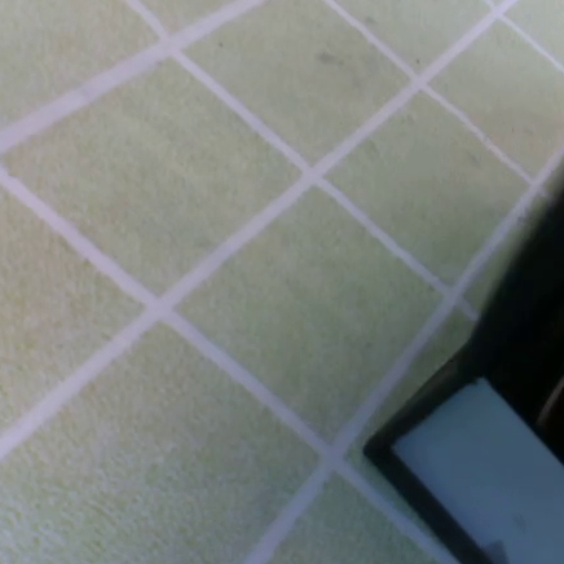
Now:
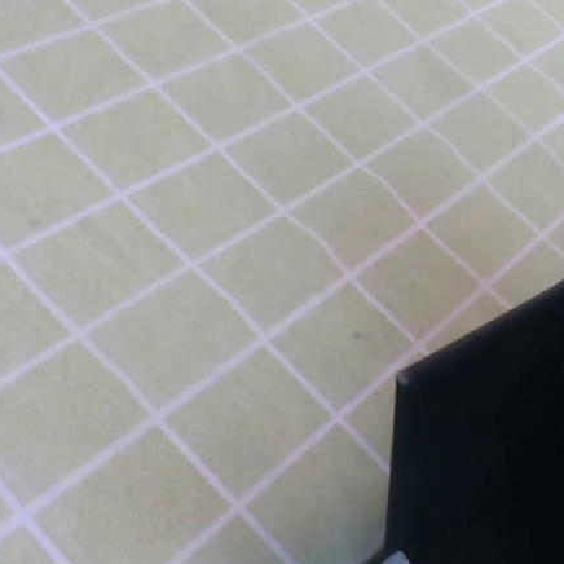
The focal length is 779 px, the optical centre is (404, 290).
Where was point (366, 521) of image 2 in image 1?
[382, 331]
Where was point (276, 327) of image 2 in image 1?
[191, 31]
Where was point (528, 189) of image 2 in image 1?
out of view
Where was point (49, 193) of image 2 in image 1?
out of view
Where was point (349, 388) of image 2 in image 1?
[325, 134]
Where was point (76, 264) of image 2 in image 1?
out of view
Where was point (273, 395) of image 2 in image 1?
[200, 134]
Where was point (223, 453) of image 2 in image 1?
[120, 221]
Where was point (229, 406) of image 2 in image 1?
[122, 147]
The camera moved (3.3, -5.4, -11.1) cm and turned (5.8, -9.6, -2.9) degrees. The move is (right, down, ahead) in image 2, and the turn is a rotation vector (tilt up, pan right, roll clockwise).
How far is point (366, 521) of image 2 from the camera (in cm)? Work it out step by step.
In image 1: (382, 331)
Lens distortion: small
Without the rotation = (382, 331) rotated by (-5.8, 9.6, 2.9) degrees = (510, 414)
Disparity in x = 510 - 366 = 144 px
Pixels from centre = 510 - 404 = 106 px
Depth = (focal length × move right - pixels from centre × move ahead) / disparity = (779 × 3.3 - 106 × (-11.1)) / 144 = (2570.7 - (-1176.6)) / 144 = 3747.3 / 144 = 26.0 cm
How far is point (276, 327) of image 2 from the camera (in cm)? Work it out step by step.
In image 1: (191, 31)
Lens distortion: small
Without the rotation = (191, 31) rotated by (-5.8, 9.6, 2.9) degrees = (341, 116)
Disparity in y = 116 - 327 = -211 px
Pixels from centre = 116 - 290 = -174 px
Depth = (focal length × move down - pixels from centre × move ahead) / disparity = (779 × (-5.4) - (-174) × (-11.1)) / (-211) = (-4206.6 - 1931.4) / (-211) = -6138 / (-211) = 29.1 cm
